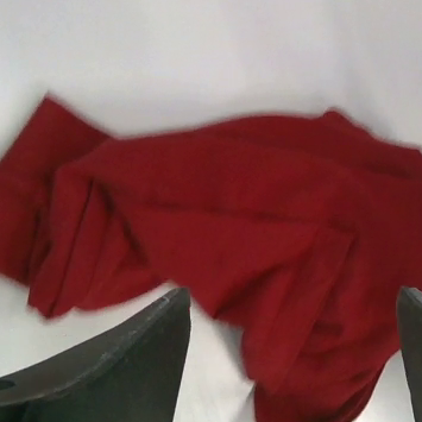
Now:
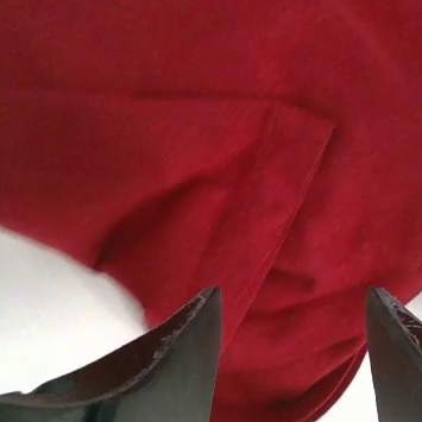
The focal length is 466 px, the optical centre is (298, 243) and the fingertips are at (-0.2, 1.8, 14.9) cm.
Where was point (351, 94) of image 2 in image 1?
[361, 223]
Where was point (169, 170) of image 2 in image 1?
[265, 259]
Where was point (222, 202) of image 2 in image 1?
[291, 279]
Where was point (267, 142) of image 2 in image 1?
[317, 245]
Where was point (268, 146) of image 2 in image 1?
[318, 247]
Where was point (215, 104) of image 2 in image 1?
[291, 224]
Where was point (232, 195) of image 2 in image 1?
[297, 274]
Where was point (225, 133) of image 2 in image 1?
[295, 240]
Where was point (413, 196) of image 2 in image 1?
[396, 280]
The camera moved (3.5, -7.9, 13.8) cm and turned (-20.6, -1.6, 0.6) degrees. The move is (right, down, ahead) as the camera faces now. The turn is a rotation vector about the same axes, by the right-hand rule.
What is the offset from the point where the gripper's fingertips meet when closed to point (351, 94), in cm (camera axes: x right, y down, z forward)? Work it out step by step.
In image 1: (361, 223)
Lens distortion: small
Corrected for the turn = (361, 223) rotated by (20.6, 1.6, -0.6) degrees = (379, 43)
Parallax in y = 43 - 94 = -51 px
Pixels from centre = 43 - 243 = -200 px
Depth = (focal length · move down - pixels from centre · move ahead) / parallax = (466 · (-7.9) - (-200) · 13.8) / (-51) = (-3681.4 - (-2760)) / (-51) = -921.4 / (-51) = 18.1 cm
Right of the camera = (x - centre x) · depth / focal length = (351 - 298) · 18.1 / 466 = 2.1 cm
Down from the camera = (y - centre y) · depth / focal length = (94 - 243) · 18.1 / 466 = -5.8 cm
From the fingertips = (right, down, depth) - fingertips = (2.1, -5.8, 18.1) - (-0.2, 1.8, 14.9) = (2.3, -7.6, 3.2) cm
Between the fingers? no
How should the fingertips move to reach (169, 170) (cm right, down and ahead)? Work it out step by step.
In image 1: (265, 259)
Lens distortion: small
Corrected for the turn = (265, 259) rotated by (20.6, 1.6, -0.6) degrees = (276, 86)
Parallax in x = 276 - 169 = 107 px
Pixels from centre = 276 - 298 = -22 px
Depth = (focal length · move right - pixels from centre · move ahead) / parallax = (466 · 3.5 - (-22) · 13.8) / 107 = (1631 - (-303.6)) / 107 = 1934.6 / 107 = 18.1 cm
Right of the camera = (x - centre x) · depth / focal length = (169 - 298) · 18.1 / 466 = -5.0 cm
Down from the camera = (y - centre y) · depth / focal length = (170 - 243) · 18.1 / 466 = -2.8 cm
From the fingertips = (right, down, depth) - fingertips = (-5.0, -2.8, 18.1) - (-0.2, 1.8, 14.9) = (-4.8, -4.6, 3.2) cm
Between the fingers? no
